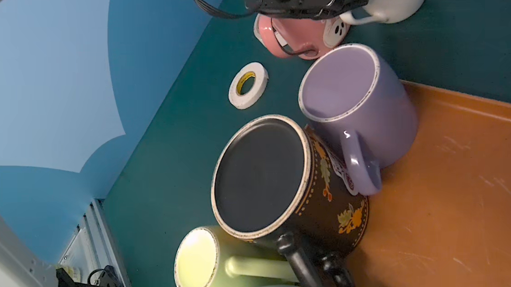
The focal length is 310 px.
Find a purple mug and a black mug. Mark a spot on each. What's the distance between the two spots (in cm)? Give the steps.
Purple mug: pixel (353, 101), depth ≈ 25.2 cm
Black mug: pixel (289, 203), depth ≈ 22.4 cm
Gap across the image ≈ 9.4 cm
Depth gap = 25.2 - 22.4 = 2.8 cm
Straight-line distance = √(gap across the image² + depth gap²) = √(9.4² + 2.8²) = 9.8 cm
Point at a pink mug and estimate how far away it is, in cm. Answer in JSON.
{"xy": [305, 38], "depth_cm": 37.2}
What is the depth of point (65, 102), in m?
0.61
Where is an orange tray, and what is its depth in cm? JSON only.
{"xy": [508, 262], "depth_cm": 21.9}
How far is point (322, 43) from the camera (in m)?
0.39
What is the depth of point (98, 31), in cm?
59.3
